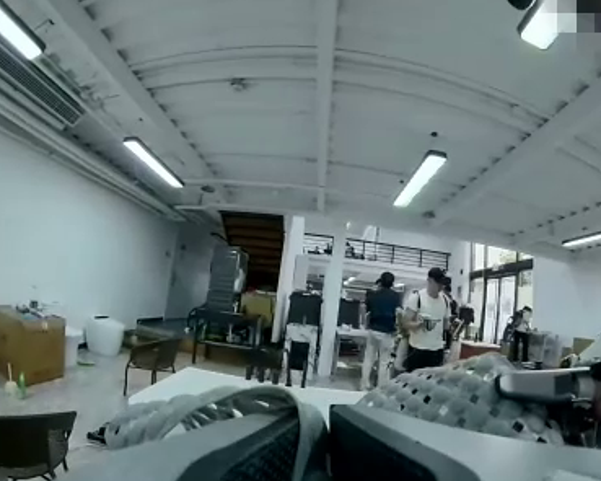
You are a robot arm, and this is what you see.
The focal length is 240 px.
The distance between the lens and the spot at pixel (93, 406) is 4.9 feet.
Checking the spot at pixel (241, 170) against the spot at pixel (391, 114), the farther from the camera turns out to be the spot at pixel (241, 170).
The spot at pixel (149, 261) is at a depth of 14.8 feet.
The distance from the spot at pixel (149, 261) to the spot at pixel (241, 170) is 9.0 feet.
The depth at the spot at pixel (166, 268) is 16.8 feet.
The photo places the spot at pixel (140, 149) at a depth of 7.8 feet.
